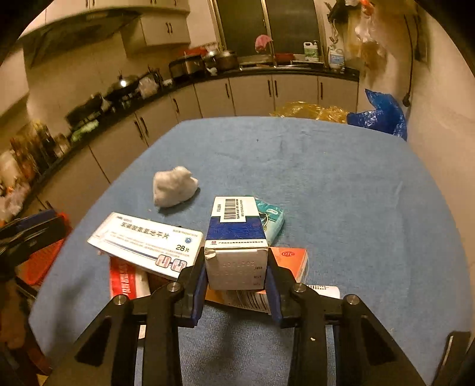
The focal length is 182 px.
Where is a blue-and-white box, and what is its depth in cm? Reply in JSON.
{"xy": [236, 232], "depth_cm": 10.7}
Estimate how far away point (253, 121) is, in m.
0.43
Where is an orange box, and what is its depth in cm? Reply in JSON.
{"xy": [292, 261], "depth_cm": 11.9}
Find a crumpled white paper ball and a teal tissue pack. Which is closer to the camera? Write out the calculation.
Crumpled white paper ball: pixel (173, 187), depth ~ 22.5 cm
Teal tissue pack: pixel (272, 217), depth ~ 19.4 cm
Depths: 19.4 < 22.5
Closer: teal tissue pack
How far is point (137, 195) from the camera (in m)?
0.29
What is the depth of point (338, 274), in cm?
15.0
